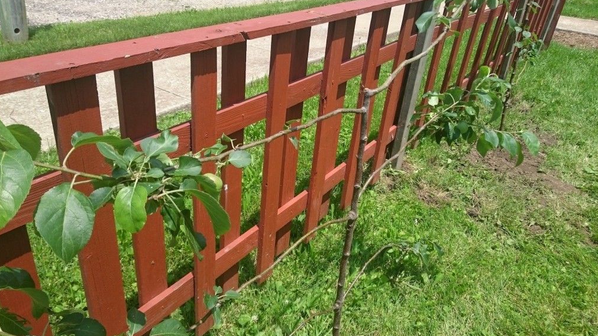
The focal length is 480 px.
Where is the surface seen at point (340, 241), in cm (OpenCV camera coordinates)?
(22, 38, 252)

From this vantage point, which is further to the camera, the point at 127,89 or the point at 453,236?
the point at 453,236

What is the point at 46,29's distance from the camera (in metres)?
5.64

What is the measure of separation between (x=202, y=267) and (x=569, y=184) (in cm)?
270

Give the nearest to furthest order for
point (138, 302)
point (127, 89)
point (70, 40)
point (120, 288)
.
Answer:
point (127, 89) → point (120, 288) → point (138, 302) → point (70, 40)

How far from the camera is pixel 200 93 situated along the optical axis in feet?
4.78

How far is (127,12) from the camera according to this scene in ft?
23.6

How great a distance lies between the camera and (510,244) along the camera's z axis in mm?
2719

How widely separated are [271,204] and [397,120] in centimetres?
142

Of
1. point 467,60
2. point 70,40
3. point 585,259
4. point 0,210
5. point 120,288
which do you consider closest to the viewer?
point 0,210

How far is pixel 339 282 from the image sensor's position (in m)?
1.64

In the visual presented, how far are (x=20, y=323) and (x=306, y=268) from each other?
1.57 metres

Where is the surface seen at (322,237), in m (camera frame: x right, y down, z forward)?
(0.12, 0.37, 2.53)

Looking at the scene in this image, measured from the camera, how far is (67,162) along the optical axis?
120 centimetres

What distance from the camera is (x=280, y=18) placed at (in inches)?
69.1

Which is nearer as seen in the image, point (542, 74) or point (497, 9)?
point (497, 9)

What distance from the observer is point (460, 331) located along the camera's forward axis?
2.13 m

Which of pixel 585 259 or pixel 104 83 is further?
pixel 104 83

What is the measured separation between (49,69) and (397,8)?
8718 mm

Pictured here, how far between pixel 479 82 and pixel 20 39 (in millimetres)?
4702

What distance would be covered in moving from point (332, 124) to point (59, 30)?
15.2ft

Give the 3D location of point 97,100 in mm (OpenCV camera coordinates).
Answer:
(-499, -168, 1189)

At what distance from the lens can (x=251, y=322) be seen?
2031 mm
